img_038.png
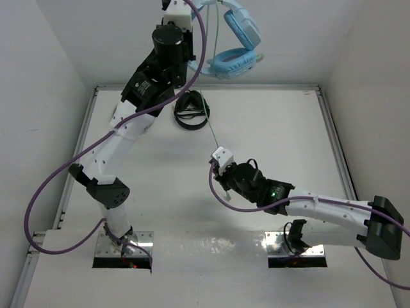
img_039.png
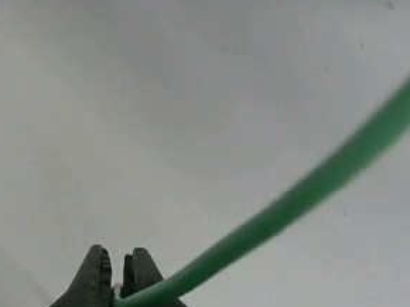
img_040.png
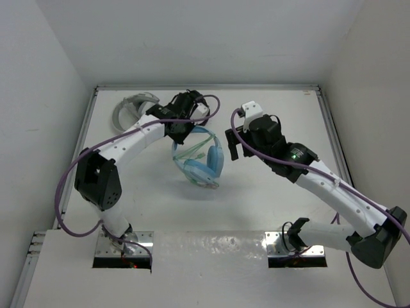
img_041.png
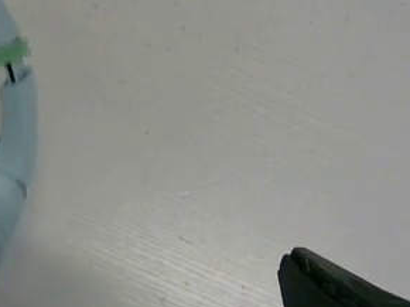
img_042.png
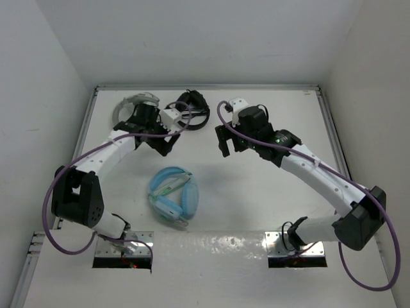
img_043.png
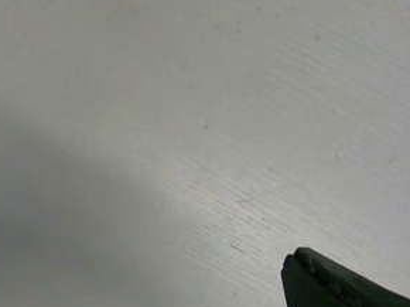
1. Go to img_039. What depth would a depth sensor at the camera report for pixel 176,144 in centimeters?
35.1cm
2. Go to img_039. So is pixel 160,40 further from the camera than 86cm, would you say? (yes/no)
no
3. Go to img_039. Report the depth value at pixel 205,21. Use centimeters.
39.1cm
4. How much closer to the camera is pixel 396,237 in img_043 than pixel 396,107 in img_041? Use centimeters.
6.5cm
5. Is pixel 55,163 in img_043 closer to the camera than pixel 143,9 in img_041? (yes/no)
yes
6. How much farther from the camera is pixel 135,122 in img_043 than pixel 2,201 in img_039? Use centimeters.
5.4cm
